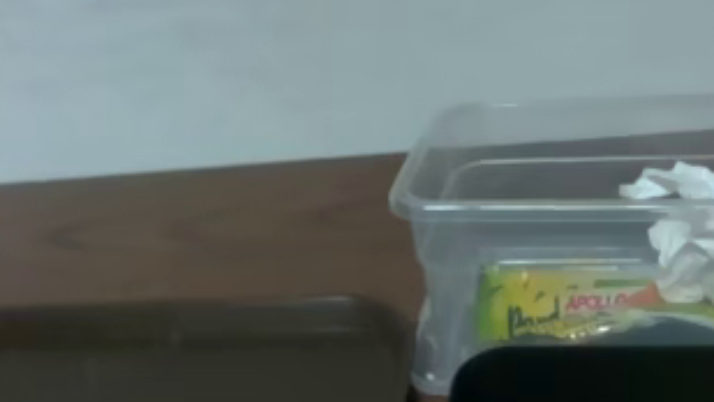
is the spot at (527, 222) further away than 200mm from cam yes
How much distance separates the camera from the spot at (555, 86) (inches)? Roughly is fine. 23in
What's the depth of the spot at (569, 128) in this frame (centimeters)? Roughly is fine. 43cm
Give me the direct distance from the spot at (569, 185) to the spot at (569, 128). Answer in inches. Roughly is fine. 2in
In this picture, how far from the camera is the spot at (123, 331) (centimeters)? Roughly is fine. 45cm
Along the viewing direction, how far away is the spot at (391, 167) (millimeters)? 605mm
